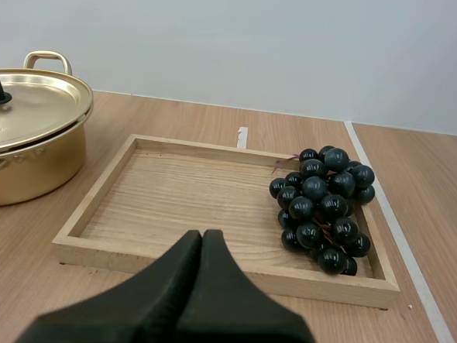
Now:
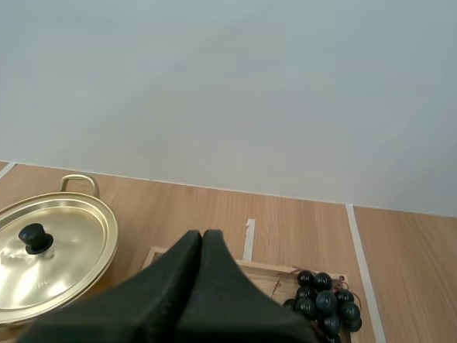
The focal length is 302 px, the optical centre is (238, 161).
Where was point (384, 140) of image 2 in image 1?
[387, 35]
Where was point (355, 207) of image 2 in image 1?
[353, 123]
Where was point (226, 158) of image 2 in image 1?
[217, 62]
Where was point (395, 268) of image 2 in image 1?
[401, 169]
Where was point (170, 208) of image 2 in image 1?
[154, 116]
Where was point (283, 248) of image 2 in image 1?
[280, 150]
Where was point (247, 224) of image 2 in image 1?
[239, 131]
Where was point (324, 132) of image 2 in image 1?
[324, 24]
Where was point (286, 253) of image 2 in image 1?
[284, 154]
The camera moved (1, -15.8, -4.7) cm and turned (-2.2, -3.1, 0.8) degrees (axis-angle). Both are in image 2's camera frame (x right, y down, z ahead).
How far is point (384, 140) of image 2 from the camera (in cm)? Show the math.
In image 1: (387, 35)
Lens distortion: small
With the camera's turn undone = (387, 35) rotated by (2.2, 3.1, -0.8) degrees = (409, 15)
Shift in y = 15 - 140 = -125 px
Pixels from centre = 15 - 161 = -146 px
Depth = (focal length * move down - pixels from centre * move ahead) / shift = (302 * (-15.8) - (-146) * (-4.7)) / (-125) = (-4771.6 - 686.2) / (-125) = -5457.8 / (-125) = 43.7 cm
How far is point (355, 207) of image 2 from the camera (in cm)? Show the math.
In image 1: (353, 123)
Lens distortion: small
With the camera's turn undone = (353, 123) rotated by (2.2, 3.1, -0.8) degrees = (372, 108)
Shift in y = 108 - 207 = -99 px
Pixels from centre = 108 - 161 = -53 px
Depth = (focal length * move down - pixels from centre * move ahead) / shift = (302 * (-15.8) - (-53) * (-4.7)) / (-99) = (-4771.6 - 249.1) / (-99) = -5020.7 / (-99) = 50.7 cm
